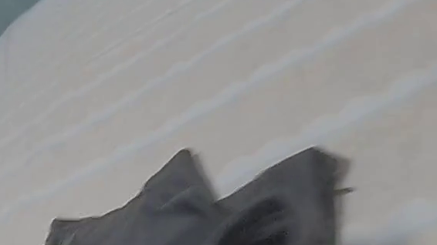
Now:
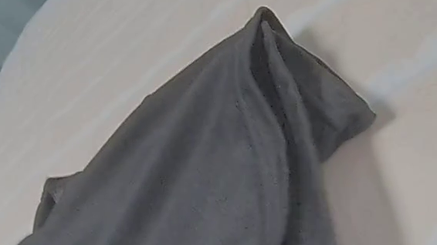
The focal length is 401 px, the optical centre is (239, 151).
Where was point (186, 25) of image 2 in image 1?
[221, 78]
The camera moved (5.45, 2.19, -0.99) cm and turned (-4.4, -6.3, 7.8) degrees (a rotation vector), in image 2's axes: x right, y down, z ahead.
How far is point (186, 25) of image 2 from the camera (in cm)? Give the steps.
In image 1: (221, 78)
Lens distortion: small
Corrected for the turn = (221, 78) rotated by (4.4, 6.3, -7.8) degrees = (253, 46)
Disparity in x = 253 - 186 = 67 px
Pixels from centre = 253 - 239 = 14 px
Depth = (focal length × move right - pixels from centre × move ahead) / disparity = (401 × 5.45 - 14 × (-0.99)) / 67 = (2185.45 - (-13.86)) / 67 = 2199.31 / 67 = 32.8 cm
